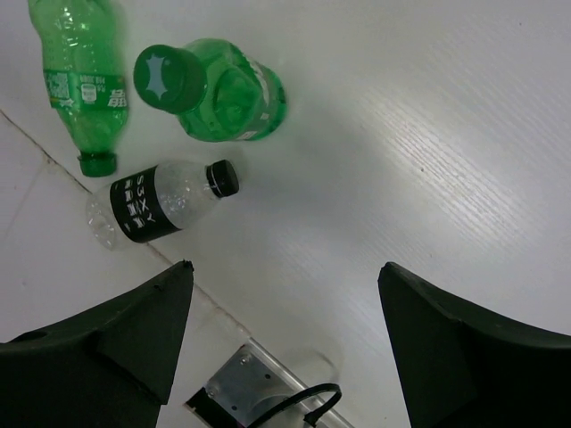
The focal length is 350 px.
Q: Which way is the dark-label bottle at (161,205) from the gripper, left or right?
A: Left
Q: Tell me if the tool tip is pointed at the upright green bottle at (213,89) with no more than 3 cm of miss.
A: No
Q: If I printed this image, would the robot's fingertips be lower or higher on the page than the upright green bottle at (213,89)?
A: Lower
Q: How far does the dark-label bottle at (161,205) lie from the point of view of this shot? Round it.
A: 29 cm
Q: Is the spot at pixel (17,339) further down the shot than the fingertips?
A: Yes
